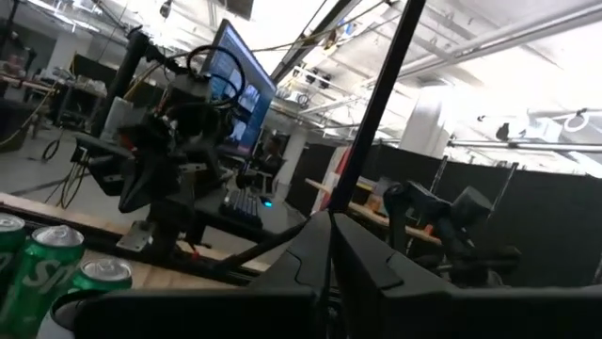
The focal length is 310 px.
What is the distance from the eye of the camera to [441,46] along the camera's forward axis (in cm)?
350.3

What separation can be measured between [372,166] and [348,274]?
12.224 ft

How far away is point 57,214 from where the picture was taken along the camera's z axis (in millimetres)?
682

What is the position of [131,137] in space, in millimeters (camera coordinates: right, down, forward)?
(-238, -49, 418)

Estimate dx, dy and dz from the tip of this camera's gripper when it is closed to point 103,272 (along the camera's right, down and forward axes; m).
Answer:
(-0.237, 0.095, 0.233)

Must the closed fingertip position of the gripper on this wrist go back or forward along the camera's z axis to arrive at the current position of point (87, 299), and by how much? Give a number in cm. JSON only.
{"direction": "forward", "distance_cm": 12.9}

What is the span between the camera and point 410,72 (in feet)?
13.078

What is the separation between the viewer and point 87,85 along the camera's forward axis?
14.964 ft

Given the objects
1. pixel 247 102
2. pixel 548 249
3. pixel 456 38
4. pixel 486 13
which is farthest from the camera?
pixel 456 38

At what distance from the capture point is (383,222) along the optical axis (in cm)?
235.4

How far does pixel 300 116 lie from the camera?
5.561 metres

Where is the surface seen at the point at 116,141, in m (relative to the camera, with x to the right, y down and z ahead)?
(-0.639, -0.104, 1.031)

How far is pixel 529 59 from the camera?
125.79 inches

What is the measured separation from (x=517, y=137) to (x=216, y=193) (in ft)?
15.268

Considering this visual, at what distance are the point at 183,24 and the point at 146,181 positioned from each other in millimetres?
5374

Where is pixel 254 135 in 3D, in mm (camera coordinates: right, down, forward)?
(-257, -194, 1595)

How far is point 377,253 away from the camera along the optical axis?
0.072 metres

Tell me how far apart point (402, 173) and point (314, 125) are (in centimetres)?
255.6

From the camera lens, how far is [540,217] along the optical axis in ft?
7.212

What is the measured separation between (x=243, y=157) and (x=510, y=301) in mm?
1568

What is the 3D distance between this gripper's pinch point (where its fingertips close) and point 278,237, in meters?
0.635

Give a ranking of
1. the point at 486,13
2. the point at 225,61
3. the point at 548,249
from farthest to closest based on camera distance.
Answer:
1. the point at 486,13
2. the point at 548,249
3. the point at 225,61

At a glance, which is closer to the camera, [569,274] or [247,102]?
[247,102]

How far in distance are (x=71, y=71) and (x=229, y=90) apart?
4720mm

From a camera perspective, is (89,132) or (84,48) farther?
(84,48)

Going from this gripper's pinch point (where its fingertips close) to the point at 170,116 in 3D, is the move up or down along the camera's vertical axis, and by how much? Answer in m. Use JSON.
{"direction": "up", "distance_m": 0.104}

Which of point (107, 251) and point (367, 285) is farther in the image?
point (107, 251)
